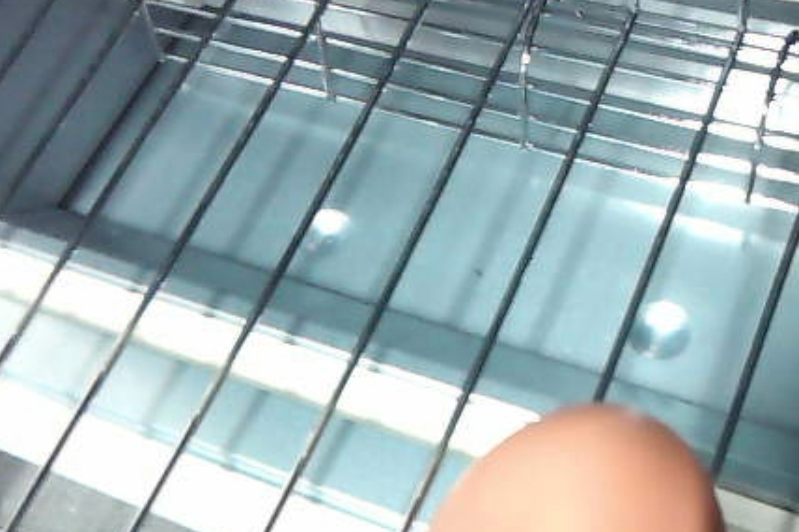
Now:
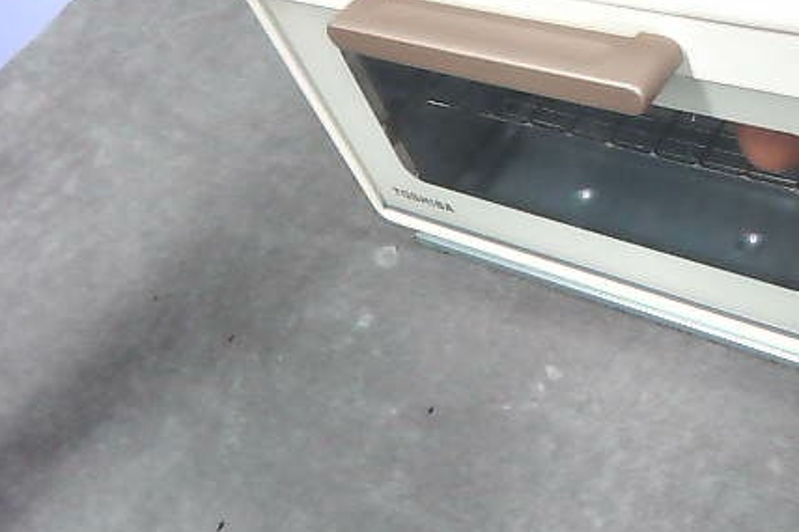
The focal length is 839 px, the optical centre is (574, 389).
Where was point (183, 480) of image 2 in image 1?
out of view
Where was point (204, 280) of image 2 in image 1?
out of view
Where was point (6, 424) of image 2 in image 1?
out of view
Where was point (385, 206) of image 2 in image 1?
out of view
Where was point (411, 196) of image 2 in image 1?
out of view
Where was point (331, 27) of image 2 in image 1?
out of view
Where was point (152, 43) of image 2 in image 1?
out of view
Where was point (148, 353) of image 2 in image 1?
out of view
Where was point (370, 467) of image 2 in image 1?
out of view
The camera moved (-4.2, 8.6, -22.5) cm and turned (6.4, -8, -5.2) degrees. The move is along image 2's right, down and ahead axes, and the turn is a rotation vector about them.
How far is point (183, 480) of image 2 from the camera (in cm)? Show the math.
In image 1: out of view, so can't triangulate
Estimated depth ≈ 45.8 cm
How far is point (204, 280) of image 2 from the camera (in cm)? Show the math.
In image 1: out of view, so can't triangulate
Estimated depth ≈ 53.5 cm
